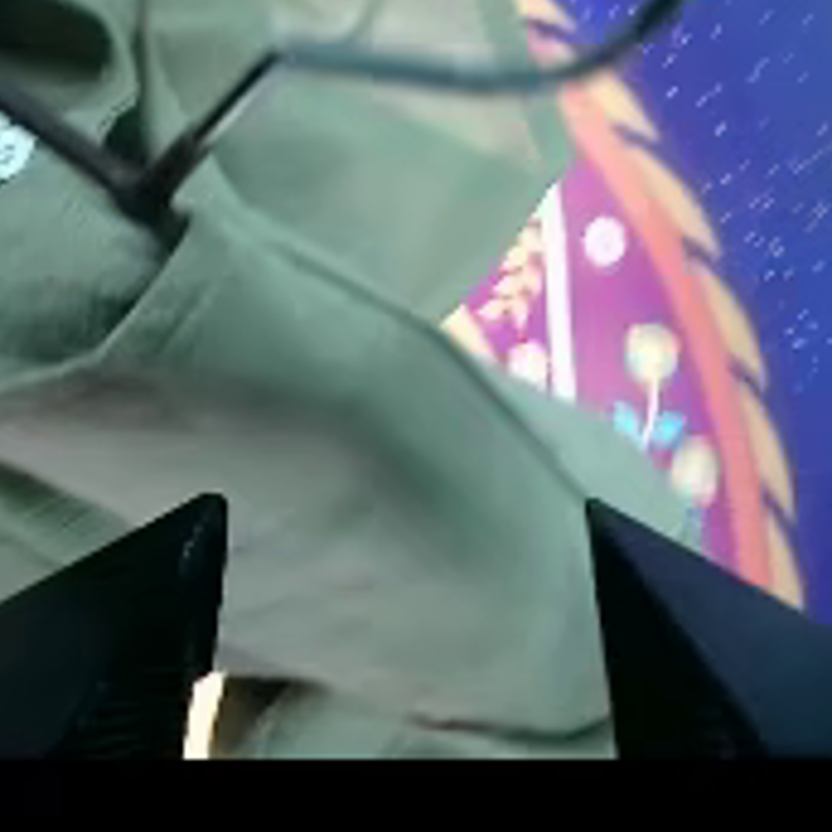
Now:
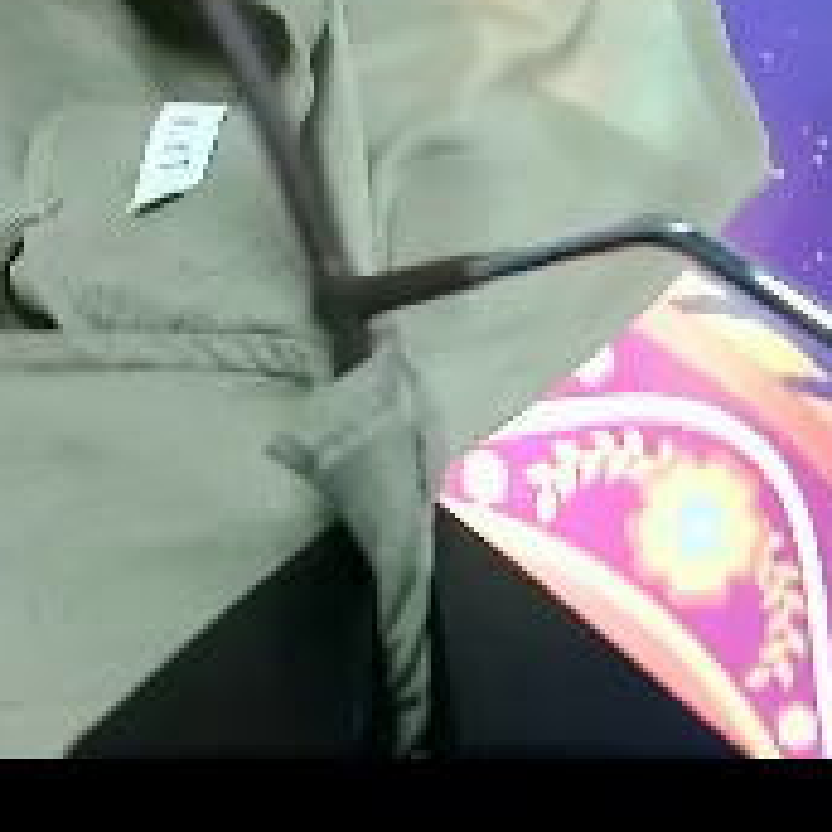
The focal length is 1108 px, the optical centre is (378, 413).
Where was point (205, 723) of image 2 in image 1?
on the gripper
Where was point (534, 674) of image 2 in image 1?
on the gripper
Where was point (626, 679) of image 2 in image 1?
on the gripper
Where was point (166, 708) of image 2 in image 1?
on the gripper
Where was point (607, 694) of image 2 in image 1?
on the gripper
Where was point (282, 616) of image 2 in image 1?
on the gripper
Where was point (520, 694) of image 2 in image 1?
on the gripper
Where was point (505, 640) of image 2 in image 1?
on the gripper
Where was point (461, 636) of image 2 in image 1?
on the gripper
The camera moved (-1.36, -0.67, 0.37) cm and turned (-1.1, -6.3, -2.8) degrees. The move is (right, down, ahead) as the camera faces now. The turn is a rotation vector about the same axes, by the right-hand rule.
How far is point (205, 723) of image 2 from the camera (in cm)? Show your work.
Same point in image 1: it moves with the camera, so can't triangulate
Depth ≈ 9.9 cm
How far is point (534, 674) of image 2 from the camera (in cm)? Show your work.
Same point in image 1: it moves with the camera, so can't triangulate
Depth ≈ 10.8 cm
